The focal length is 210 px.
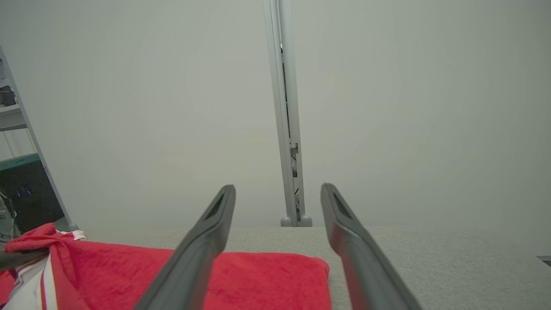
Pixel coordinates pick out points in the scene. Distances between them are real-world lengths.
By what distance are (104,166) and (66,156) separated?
17.7 cm

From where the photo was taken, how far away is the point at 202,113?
692 millimetres

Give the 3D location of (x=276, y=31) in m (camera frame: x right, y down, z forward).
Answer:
(0.006, -0.343, 0.598)

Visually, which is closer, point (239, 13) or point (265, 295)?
point (265, 295)

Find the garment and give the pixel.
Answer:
[258,275]

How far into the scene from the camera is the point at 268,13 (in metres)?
0.584

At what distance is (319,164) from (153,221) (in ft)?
2.213

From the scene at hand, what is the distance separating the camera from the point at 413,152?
63.0 centimetres

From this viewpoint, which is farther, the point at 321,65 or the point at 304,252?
the point at 321,65

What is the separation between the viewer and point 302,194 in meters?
0.729

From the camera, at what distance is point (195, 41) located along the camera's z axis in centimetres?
63.3

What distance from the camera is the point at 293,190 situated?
0.727m

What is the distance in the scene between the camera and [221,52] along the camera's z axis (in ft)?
2.079

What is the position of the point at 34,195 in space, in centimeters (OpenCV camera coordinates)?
(-168.8, 29.8, 142.8)

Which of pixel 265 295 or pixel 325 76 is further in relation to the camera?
pixel 325 76

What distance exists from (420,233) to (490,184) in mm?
419

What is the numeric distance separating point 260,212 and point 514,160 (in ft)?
2.580

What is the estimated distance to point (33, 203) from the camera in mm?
1417
